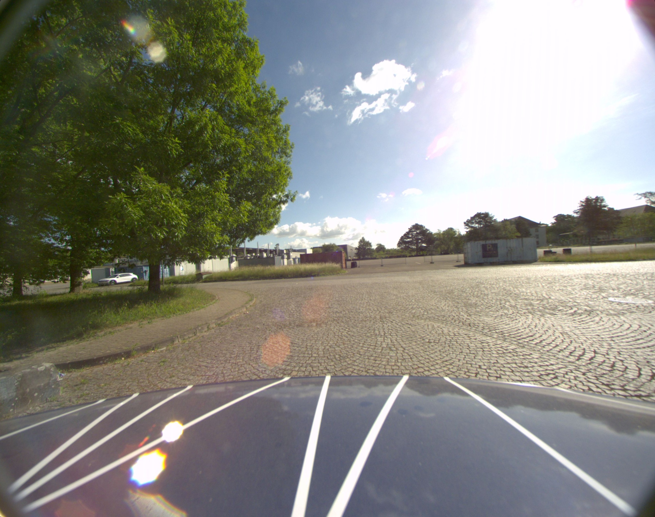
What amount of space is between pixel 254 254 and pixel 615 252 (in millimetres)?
77596

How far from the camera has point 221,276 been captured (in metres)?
27.5

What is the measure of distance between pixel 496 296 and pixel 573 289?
3339 millimetres

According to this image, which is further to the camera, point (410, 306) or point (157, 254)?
point (410, 306)

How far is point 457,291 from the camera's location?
9.73 metres

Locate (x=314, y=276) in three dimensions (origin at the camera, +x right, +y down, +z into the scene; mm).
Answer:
(-1490, 1637, 24202)

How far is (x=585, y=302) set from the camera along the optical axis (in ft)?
22.1

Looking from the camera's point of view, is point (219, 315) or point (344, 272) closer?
point (219, 315)

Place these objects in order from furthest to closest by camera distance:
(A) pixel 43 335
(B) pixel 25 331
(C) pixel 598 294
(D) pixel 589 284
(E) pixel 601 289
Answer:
(D) pixel 589 284
(E) pixel 601 289
(C) pixel 598 294
(B) pixel 25 331
(A) pixel 43 335

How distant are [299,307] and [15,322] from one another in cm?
827

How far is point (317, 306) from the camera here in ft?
27.8

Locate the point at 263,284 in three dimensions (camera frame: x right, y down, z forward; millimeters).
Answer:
(-5352, 1929, 18899)

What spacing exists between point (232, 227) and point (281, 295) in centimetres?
523

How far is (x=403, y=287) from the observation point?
12.1 meters

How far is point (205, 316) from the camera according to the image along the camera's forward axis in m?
7.58

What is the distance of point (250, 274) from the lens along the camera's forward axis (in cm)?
2662

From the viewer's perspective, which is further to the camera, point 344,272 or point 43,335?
point 344,272

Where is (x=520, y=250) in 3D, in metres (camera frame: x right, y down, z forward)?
(19.96, -1.12, 23.90)

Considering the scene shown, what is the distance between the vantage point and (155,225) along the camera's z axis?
202 inches

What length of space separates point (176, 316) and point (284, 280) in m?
14.4

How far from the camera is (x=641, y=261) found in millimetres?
18403

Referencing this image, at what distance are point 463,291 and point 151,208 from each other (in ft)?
36.2

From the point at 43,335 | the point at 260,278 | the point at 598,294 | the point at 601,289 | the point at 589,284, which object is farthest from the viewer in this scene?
the point at 260,278
